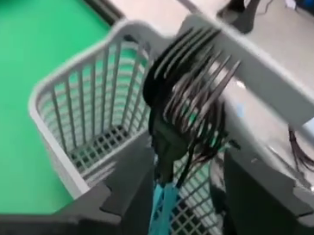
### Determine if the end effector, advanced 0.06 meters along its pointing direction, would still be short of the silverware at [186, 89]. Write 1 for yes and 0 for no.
0

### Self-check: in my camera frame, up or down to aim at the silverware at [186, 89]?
up

